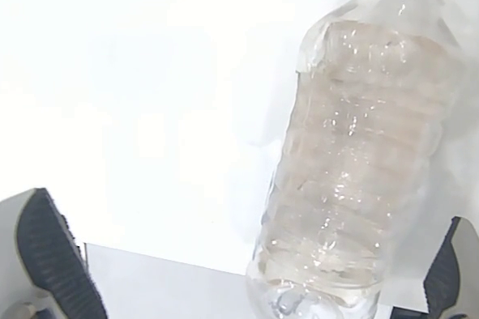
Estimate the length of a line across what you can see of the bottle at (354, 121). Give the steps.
Physical size ~ 6.1 cm
Edge pixels: (294, 104), (437, 144)
Size in the image = sqrt((437 - 294)**2 + (144 - 104)**2) = 148 px
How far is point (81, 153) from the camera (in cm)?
24.3
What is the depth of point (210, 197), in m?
0.23
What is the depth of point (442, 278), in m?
0.11
